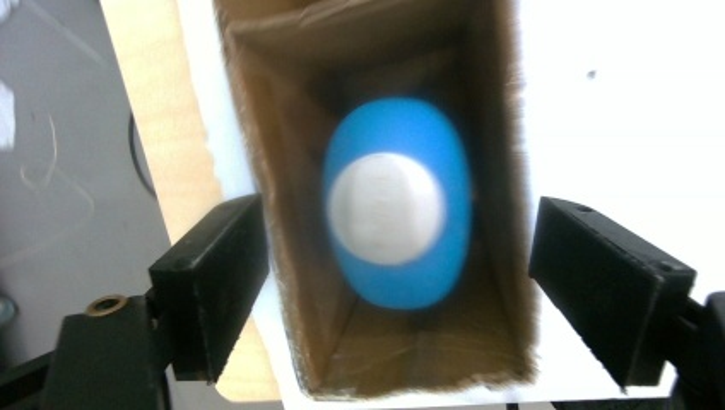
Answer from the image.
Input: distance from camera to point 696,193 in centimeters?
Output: Roughly 25.6 centimeters from the viewpoint.
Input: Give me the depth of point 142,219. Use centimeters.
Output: About 107.6 centimeters from the camera.
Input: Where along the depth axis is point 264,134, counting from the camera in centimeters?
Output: It's roughly 14.2 centimeters from the lens.
